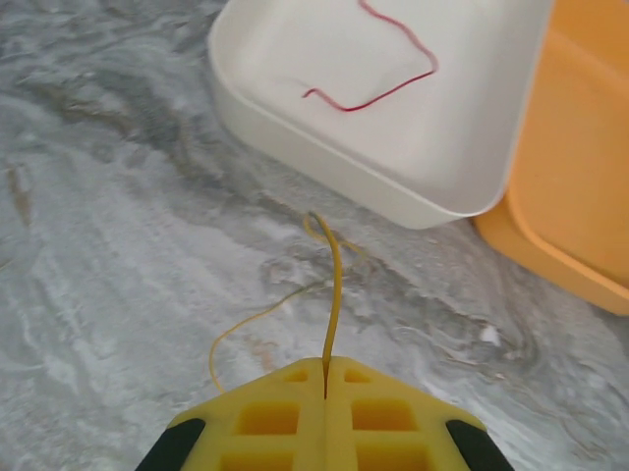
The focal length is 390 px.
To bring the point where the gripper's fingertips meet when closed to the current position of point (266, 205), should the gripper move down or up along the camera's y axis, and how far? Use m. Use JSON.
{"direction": "up", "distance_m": 0.061}

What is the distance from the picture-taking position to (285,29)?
1.232ft

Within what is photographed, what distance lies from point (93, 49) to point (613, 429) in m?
0.596

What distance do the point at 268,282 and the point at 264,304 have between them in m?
0.018

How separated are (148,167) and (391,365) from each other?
0.259 m

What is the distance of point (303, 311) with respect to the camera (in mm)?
316

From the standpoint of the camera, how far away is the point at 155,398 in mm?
270

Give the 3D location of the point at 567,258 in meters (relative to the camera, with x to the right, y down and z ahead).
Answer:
(0.208, 0.019, 0.320)

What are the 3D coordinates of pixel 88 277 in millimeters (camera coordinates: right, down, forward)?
(-166, 30, 276)

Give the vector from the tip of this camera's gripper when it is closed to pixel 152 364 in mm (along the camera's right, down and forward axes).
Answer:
(-121, 57, 182)

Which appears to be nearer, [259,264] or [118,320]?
[118,320]

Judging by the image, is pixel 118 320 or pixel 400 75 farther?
pixel 400 75

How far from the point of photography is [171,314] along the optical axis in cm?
28.6

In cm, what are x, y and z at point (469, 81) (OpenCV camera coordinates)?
(16.7, -17.2, 42.5)

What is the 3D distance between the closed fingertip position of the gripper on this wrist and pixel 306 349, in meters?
0.224

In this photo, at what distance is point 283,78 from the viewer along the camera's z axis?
361 millimetres

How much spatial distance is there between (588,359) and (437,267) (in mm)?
193

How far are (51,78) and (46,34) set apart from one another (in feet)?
0.129

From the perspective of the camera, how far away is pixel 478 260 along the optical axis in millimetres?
380

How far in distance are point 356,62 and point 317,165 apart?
156mm

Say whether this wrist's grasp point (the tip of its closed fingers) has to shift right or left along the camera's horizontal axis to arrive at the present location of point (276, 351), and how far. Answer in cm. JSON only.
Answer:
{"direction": "left", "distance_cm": 3.5}

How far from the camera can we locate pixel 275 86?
0.357m

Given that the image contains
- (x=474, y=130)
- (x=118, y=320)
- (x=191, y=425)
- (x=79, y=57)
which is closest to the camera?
(x=191, y=425)

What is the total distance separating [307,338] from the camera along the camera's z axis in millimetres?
312

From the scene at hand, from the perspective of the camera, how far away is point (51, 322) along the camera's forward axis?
0.263 metres

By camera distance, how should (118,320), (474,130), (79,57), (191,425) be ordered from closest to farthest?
(191,425) < (118,320) < (79,57) < (474,130)
